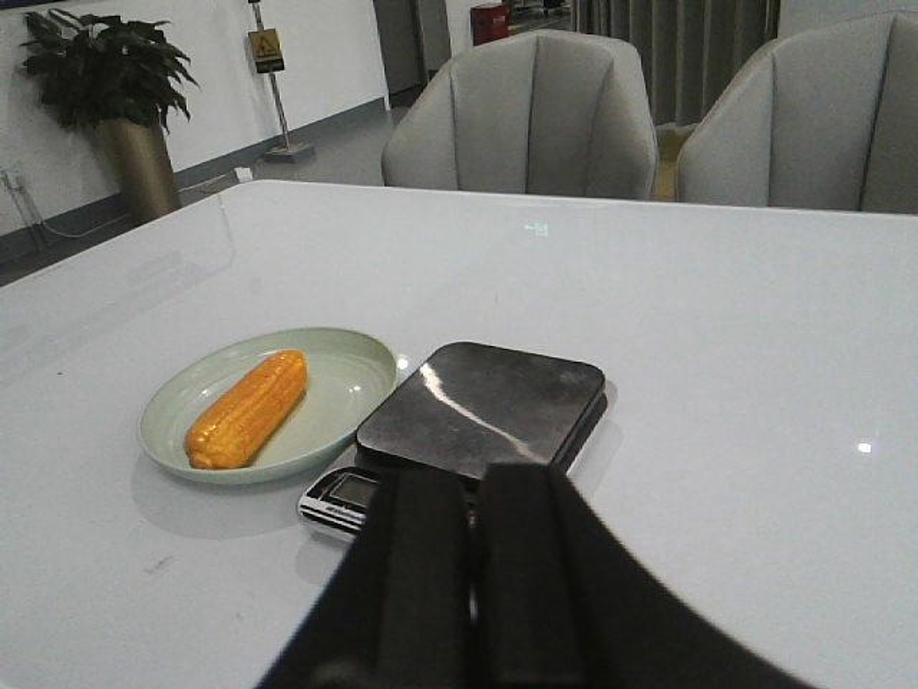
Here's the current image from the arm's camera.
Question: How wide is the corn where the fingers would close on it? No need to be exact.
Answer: 0.04 m

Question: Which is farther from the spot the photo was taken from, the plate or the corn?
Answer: the plate

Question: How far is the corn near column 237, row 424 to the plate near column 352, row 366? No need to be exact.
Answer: 0.13 m

